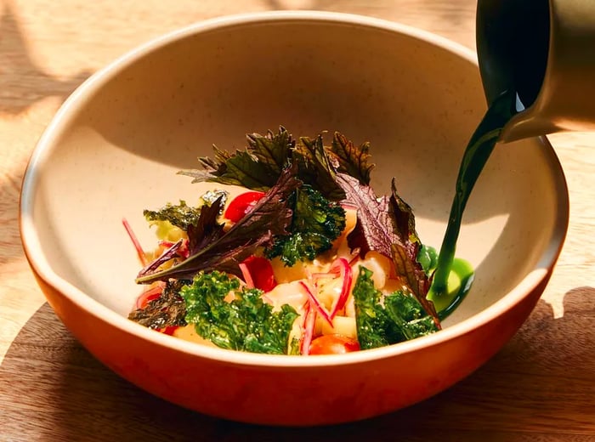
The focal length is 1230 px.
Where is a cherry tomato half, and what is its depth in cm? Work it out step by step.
Pixel: (333, 345)
Edge pixels: (310, 346), (359, 343)
Span in the image = sqrt((359 - 310)^2 + (346 - 343)^2) = 49 px
Real span ≈ 1.7 cm
Distance = focal length * real span / span in the image = 1230 * 1.7 / 49 = 42.7 cm
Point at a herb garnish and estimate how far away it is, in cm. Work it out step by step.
Pixel: (236, 237)
Edge pixels: (143, 283), (299, 184)
Span in the image = sqrt((299 - 143)^2 + (283 - 184)^2) = 185 px
Real span ≈ 6.9 cm
Distance = focal length * real span / span in the image = 1230 * 6.9 / 185 = 45.9 cm
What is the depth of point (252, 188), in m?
0.486
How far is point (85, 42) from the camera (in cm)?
62.6
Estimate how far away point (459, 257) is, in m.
0.497
